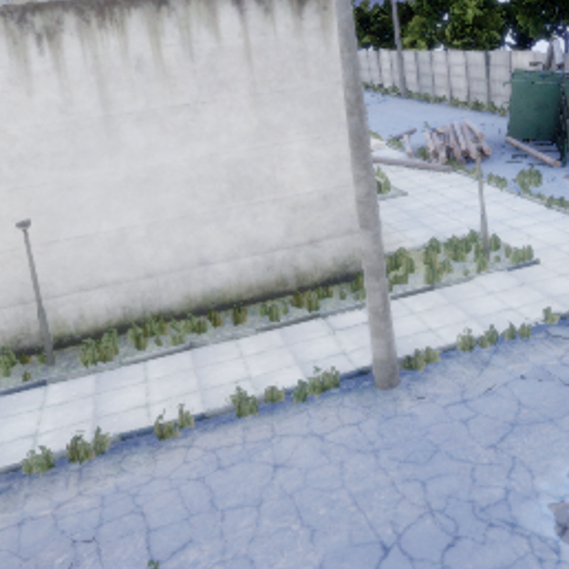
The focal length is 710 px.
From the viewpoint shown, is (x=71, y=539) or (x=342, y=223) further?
(x=342, y=223)

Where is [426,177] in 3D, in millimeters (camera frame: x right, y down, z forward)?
(5951, -4501, 28669)

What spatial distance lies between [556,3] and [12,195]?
33.3 meters

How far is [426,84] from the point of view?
52886mm

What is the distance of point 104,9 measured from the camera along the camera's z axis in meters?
15.6

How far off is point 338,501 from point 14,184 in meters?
10.3

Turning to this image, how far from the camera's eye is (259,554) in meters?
10.5

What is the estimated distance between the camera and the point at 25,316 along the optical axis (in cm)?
1755

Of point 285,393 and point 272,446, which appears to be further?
point 285,393

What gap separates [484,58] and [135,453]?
1487 inches

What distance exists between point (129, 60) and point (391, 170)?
55.2ft

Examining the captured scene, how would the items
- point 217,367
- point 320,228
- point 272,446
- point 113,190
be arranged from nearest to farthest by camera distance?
point 272,446, point 217,367, point 113,190, point 320,228

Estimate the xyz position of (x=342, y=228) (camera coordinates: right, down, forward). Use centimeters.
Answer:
(157, -156, 1857)

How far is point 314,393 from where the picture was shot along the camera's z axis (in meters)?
14.0

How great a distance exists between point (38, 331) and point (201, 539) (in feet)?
28.0

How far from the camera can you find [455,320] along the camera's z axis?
15.9 m

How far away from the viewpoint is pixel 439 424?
40.8 feet

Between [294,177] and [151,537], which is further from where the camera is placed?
[294,177]

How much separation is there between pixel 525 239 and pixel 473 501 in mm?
11229

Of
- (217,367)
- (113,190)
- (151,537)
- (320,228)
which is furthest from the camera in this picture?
(320,228)

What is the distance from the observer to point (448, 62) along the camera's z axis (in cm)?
4814

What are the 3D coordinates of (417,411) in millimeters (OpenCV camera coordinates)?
(2385, 2097, 12905)

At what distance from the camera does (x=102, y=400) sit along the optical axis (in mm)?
15274
